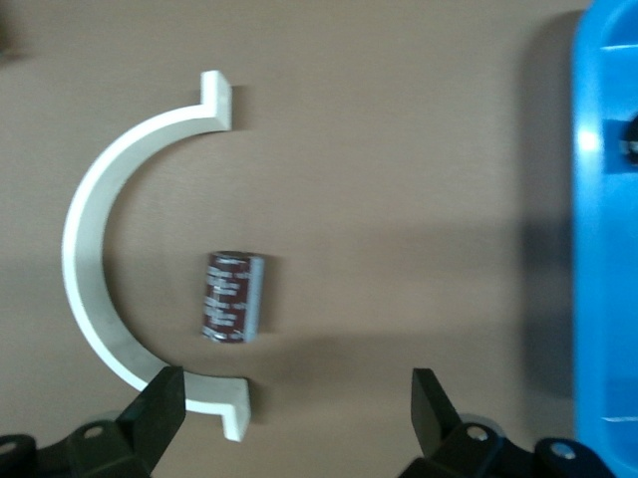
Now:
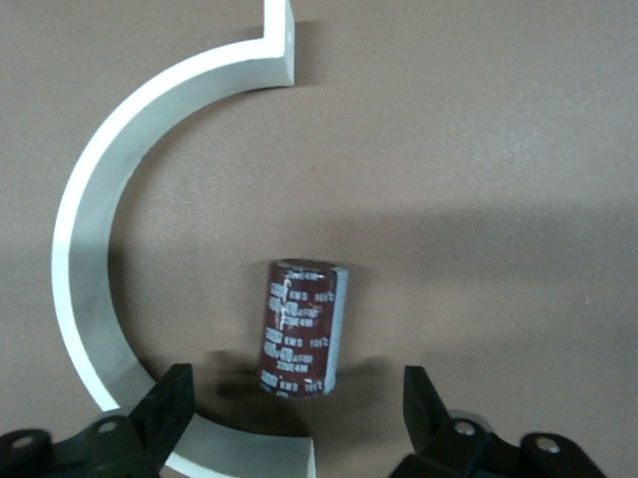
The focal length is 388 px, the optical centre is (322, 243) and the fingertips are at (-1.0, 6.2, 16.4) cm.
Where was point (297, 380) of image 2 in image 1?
[225, 331]
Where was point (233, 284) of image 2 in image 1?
[189, 268]
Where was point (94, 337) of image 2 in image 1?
[98, 319]
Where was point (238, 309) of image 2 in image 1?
[193, 286]
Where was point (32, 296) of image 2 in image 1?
[50, 294]
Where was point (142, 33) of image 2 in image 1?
[125, 93]
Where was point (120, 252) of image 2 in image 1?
[110, 246]
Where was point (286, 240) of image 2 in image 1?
[226, 238]
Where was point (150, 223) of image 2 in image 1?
[131, 226]
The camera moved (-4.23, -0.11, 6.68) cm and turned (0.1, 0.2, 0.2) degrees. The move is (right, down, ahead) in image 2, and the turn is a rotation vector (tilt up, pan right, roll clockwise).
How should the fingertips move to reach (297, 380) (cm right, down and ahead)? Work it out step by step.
Match in image 1: (225, 331)
Lens distortion: small
With the camera's turn undone = (225, 331) rotated by (-0.1, -0.2, -0.2) degrees = (224, 332)
Shift in x = 224 - 297 = -73 px
Pixels from centre = 224 - 322 = -98 px
Depth = (focal length × move right - pixels from centre × move ahead) / shift = (388 × (-4.23) - (-98) × 6.68) / (-73) = (-1641.24 - (-654.64)) / (-73) = -986.6 / (-73) = 13.5 cm
Right of the camera = (x - centre x) × depth / focal length = (297 - 322) × 13.5 / 388 = -0.9 cm
Down from the camera = (y - centre y) × depth / focal length = (380 - 243) × 13.5 / 388 = 4.8 cm
Offset = (right, down, depth) - fingertips = (-0.9, 4.8, 13.5) - (-1.0, 6.2, 16.4) = (0.1, -1.4, -2.9) cm
Between the fingers? maybe
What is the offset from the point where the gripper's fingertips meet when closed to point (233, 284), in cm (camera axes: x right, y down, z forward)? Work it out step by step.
Match in image 1: (189, 268)
Lens distortion: small
With the camera's turn undone = (189, 268) rotated by (-0.1, -0.2, -0.2) degrees = (188, 269)
Shift in x = 188 - 233 = -45 px
Pixels from centre = 188 - 322 = -134 px
Depth = (focal length × move right - pixels from centre × move ahead) / shift = (388 × (-4.23) - (-134) × 6.68) / (-45) = (-1641.24 - (-895.12)) / (-45) = -746.12 / (-45) = 16.6 cm
Right of the camera = (x - centre x) × depth / focal length = (233 - 322) × 16.6 / 388 = -3.8 cm
Down from the camera = (y - centre y) × depth / focal length = (284 - 243) × 16.6 / 388 = 1.8 cm
Offset = (right, down, depth) - fingertips = (-3.8, 1.8, 16.6) - (-1.0, 6.2, 16.4) = (-2.8, -4.4, 0.2) cm
Between the fingers? no
